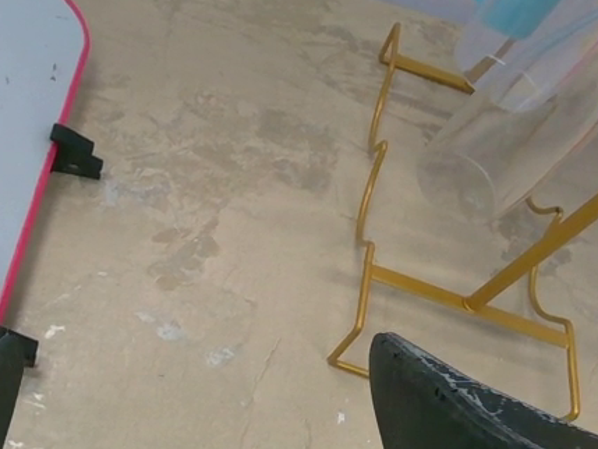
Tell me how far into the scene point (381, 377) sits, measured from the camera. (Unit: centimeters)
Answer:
That's 14.0 centimeters.
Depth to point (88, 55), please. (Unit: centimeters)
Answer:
Point (88, 55) sits about 50.1 centimeters away.
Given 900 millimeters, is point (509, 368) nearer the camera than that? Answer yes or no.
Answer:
Yes
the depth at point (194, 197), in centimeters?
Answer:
Estimated at 45.1 centimeters.
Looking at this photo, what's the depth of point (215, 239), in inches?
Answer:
About 17.1 inches from the camera.
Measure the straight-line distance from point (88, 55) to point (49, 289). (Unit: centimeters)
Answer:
It comes to 22.9 centimeters.
